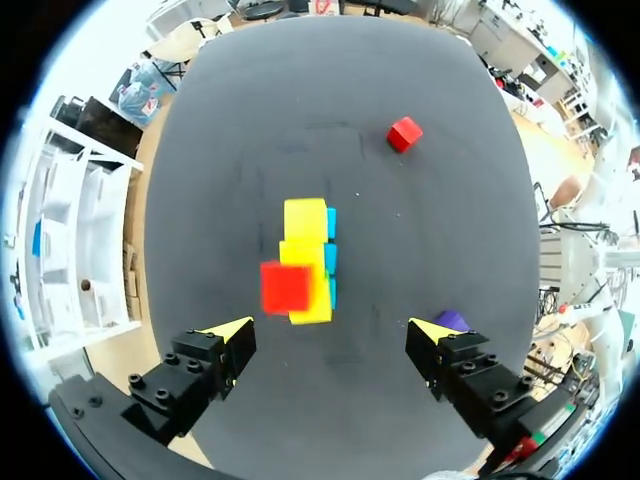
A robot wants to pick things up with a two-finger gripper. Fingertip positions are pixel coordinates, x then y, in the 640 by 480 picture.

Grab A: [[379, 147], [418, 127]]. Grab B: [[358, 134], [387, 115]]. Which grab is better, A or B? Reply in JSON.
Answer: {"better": "A", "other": "misses"}

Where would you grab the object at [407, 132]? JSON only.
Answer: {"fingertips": [[382, 126], [417, 157]]}

